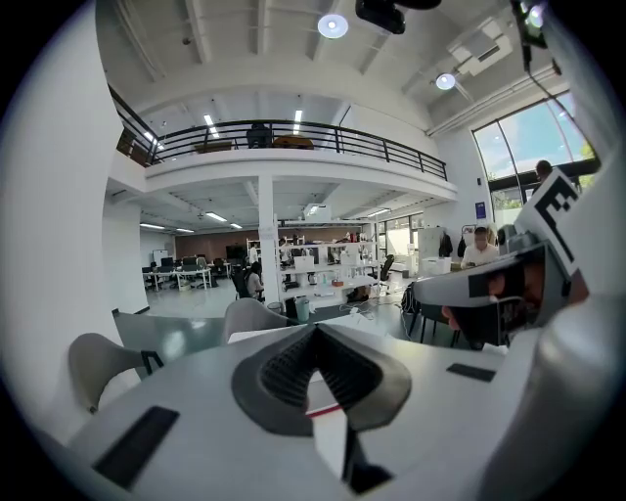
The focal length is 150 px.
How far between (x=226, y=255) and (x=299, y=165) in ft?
18.375

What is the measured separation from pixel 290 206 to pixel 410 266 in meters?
4.904

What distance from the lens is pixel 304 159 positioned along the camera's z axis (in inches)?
90.45

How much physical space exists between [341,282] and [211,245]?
20.509ft

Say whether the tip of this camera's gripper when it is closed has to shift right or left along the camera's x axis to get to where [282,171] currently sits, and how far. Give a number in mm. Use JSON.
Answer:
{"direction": "left", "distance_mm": 524}

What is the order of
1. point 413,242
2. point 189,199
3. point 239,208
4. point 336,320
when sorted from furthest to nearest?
1. point 413,242
2. point 239,208
3. point 189,199
4. point 336,320

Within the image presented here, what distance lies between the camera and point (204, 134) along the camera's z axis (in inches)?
82.13

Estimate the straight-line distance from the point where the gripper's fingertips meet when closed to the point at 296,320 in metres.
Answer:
2.290

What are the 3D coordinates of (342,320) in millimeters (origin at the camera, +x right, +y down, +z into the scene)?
(165, 374, 753)

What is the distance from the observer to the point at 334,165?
8.089ft

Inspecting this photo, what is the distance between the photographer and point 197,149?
212.5 cm

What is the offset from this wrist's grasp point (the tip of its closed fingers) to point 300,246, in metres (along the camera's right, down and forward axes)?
(-0.204, -0.153, 2.316)

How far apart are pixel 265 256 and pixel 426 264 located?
7.178 ft

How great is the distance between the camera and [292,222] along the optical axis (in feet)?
8.036

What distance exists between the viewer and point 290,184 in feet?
10.676

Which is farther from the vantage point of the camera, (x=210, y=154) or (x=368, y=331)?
(x=210, y=154)

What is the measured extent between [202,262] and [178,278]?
3.698 feet

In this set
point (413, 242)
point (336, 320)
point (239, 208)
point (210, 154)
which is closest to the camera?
point (336, 320)

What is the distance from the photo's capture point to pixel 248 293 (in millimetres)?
2551

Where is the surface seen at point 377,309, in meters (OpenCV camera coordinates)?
(1.169, 1.048, 2.452)

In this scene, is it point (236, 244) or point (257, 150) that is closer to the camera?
point (257, 150)

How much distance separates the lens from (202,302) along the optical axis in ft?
10.732

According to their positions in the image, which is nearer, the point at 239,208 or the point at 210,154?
the point at 210,154

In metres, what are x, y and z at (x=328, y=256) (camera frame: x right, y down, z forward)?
(0.797, 0.246, 7.503)

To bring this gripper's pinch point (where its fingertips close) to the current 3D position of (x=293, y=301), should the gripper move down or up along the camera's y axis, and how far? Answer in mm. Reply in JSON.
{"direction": "down", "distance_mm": 735}

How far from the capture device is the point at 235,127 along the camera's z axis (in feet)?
9.679

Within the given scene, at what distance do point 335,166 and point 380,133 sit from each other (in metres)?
2.230
